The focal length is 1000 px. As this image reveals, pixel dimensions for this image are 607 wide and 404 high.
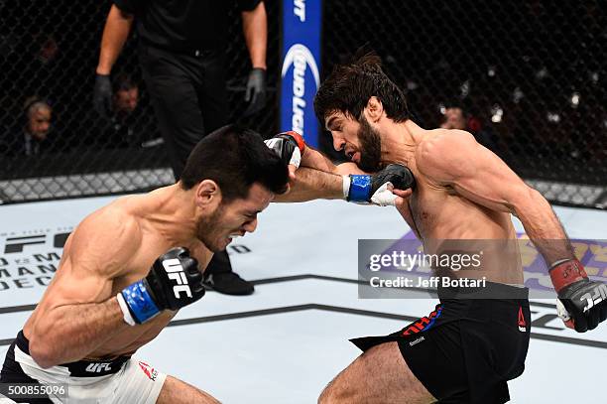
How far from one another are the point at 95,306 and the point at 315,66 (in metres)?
3.78

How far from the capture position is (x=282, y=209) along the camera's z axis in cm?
520

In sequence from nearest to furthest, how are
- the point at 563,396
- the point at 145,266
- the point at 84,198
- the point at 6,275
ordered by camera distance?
the point at 145,266 < the point at 563,396 < the point at 6,275 < the point at 84,198

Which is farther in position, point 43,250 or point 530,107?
point 530,107

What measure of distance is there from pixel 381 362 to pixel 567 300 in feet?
1.56

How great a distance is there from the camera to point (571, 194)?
5.47 meters

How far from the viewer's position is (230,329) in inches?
144

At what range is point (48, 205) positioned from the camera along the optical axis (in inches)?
206

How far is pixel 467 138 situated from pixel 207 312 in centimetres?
171

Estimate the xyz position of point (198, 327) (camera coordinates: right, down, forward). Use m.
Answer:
(-0.39, 0.46, 3.68)

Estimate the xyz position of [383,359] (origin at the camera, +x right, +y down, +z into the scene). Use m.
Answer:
(0.19, 0.38, 2.44)

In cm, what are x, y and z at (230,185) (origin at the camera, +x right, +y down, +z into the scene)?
(-16, -4, 216)

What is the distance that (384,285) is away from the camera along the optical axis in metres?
4.14

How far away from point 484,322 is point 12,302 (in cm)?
216

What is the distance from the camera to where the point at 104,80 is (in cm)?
430

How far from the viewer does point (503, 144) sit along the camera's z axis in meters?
5.87

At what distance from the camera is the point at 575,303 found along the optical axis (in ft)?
7.30

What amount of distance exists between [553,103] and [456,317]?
363cm

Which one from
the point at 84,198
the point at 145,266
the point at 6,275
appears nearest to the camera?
the point at 145,266

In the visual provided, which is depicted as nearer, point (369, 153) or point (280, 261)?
point (369, 153)

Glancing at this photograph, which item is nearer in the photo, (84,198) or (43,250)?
(43,250)

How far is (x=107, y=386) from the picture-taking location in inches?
94.0

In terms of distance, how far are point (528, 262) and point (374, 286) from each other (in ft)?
2.33
